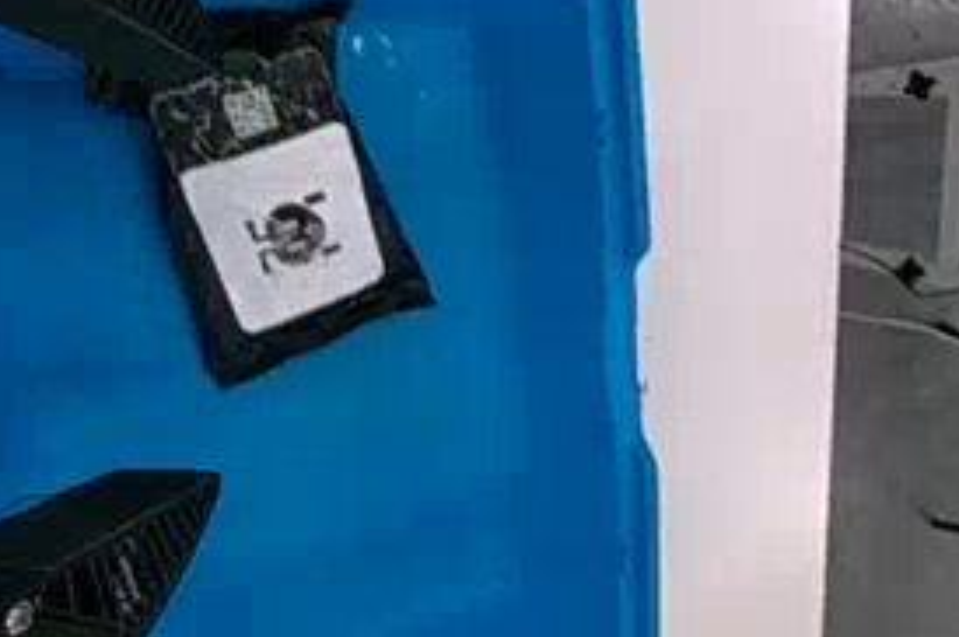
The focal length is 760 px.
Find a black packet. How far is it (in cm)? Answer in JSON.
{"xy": [295, 260], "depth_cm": 26.9}
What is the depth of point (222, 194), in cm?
24.7
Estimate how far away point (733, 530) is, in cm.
44.9
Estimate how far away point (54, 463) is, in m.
0.273
